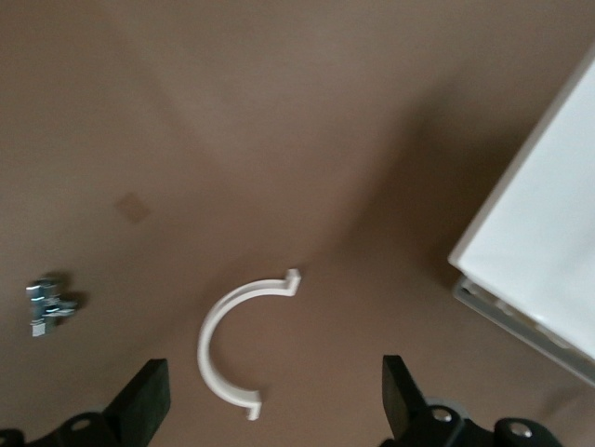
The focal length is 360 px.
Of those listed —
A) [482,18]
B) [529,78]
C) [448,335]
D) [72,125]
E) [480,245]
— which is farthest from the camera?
[448,335]

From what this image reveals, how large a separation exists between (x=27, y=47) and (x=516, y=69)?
545 millimetres

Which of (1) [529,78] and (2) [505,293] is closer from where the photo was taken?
(2) [505,293]

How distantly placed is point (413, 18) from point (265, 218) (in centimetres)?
28.7

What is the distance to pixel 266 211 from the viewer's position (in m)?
0.416

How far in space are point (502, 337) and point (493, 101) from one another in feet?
1.155

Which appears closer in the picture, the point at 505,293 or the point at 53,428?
the point at 505,293

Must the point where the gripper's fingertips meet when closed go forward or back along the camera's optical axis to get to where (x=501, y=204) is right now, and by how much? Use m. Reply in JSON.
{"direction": "forward", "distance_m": 0.082}

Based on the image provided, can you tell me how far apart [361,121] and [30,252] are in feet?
1.250

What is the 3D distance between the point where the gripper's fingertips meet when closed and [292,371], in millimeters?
332

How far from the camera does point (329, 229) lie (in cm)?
44.1

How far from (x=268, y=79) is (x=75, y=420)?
0.355 meters

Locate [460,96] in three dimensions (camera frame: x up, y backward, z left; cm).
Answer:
(16.4, -44.9, -20.1)

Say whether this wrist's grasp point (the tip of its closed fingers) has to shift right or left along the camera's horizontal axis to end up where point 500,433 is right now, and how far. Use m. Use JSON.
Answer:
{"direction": "right", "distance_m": 0.063}

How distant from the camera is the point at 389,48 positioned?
412 millimetres

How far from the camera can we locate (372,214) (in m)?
0.453

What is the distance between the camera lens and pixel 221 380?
44.2 cm

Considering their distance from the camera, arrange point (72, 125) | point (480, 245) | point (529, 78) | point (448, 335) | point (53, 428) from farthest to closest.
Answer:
point (448, 335)
point (529, 78)
point (53, 428)
point (72, 125)
point (480, 245)

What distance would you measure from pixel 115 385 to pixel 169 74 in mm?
350

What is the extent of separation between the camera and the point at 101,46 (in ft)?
1.116

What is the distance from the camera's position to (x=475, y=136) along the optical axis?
1.531ft

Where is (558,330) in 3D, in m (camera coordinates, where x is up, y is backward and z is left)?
(-0.075, -0.259, -0.187)

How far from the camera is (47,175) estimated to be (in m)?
0.351

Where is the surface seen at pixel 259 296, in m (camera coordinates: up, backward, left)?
(-0.084, -0.437, 0.049)

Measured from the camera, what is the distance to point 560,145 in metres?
0.244

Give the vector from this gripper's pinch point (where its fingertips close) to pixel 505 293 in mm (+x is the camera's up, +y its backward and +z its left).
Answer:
(16, -88, -155)

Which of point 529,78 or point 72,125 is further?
point 529,78
